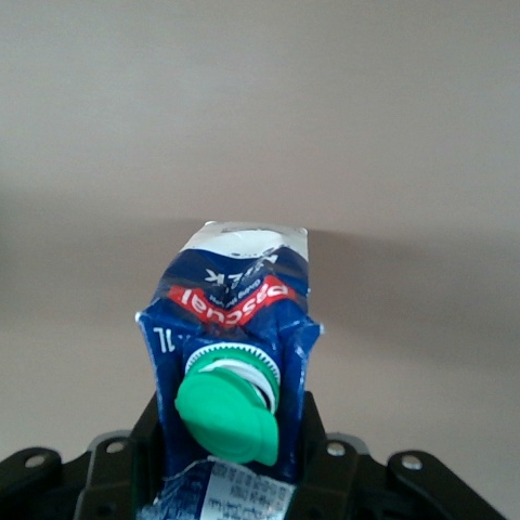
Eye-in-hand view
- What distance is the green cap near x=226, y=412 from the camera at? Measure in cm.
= 11.9
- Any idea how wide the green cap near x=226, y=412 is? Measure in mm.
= 35
